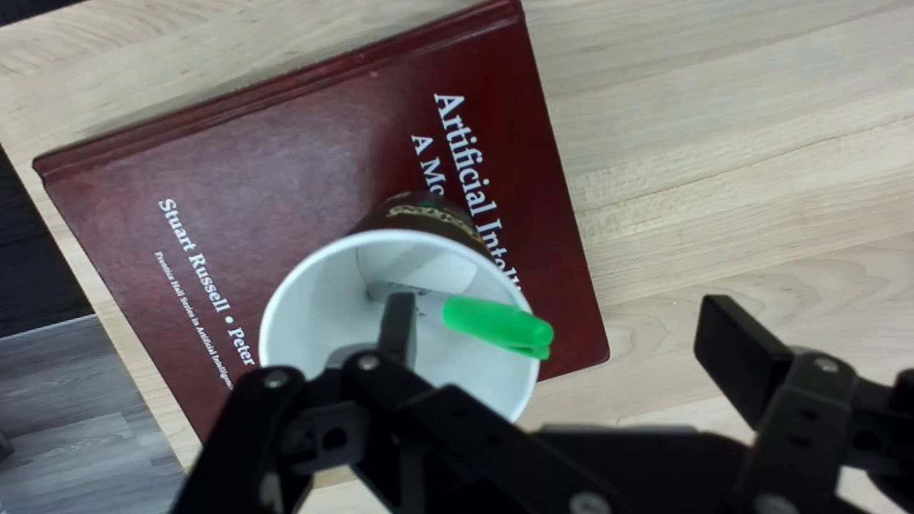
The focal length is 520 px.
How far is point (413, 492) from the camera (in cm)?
9.9
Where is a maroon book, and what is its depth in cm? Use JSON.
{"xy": [204, 195], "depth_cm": 25.6}
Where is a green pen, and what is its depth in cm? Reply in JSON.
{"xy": [490, 320], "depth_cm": 16.2}
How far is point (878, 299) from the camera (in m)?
0.326
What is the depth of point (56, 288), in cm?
122.6
